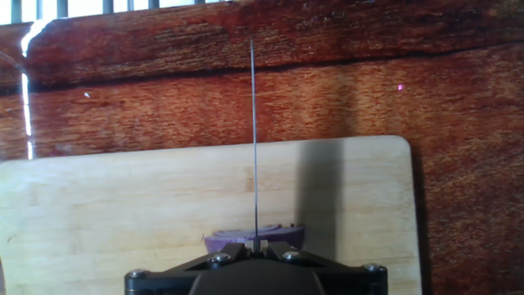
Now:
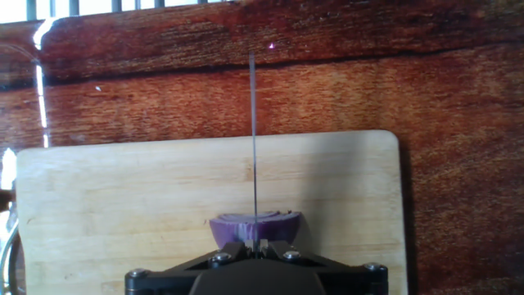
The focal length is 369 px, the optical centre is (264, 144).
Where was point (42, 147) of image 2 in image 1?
[25, 159]
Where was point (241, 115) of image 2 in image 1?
[241, 122]
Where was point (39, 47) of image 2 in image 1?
[25, 52]
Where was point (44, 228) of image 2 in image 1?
[28, 246]
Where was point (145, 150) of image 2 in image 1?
[138, 160]
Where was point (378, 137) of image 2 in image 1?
[389, 142]
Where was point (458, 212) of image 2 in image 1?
[474, 221]
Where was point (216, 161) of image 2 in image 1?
[215, 170]
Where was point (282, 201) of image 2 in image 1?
[286, 213]
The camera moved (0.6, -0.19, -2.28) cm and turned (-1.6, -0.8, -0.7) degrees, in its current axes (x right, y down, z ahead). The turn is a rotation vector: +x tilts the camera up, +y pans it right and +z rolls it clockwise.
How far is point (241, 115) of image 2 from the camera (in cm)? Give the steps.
In image 1: (241, 122)
Lens distortion: small
Corrected for the turn = (241, 122) rotated by (1.6, 0.8, 0.7) degrees = (246, 111)
Shift in x = 246 - 241 = 5 px, too small to triangulate
Estimated depth ≈ 34.0 cm
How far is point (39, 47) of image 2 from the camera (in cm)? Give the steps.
In image 1: (25, 52)
Lens distortion: small
Corrected for the turn = (25, 52) rotated by (1.6, 0.8, 0.7) degrees = (32, 39)
Shift in y = 39 - 47 = -8 px, too small to triangulate
Estimated depth ≈ 34.2 cm
